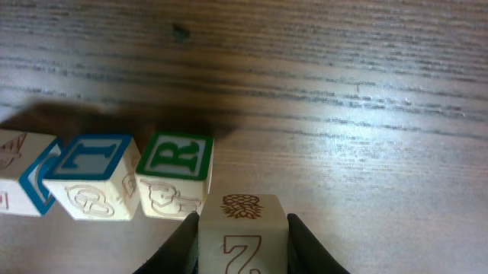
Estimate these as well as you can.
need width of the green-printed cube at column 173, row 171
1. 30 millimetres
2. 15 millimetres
1. 30 millimetres
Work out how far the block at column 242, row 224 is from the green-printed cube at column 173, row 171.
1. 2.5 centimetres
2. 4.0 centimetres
2. 4.0 centimetres
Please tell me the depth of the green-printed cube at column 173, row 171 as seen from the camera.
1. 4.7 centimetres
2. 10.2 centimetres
2. 10.2 centimetres
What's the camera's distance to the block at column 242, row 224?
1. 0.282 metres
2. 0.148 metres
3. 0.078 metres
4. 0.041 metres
3. 0.078 metres
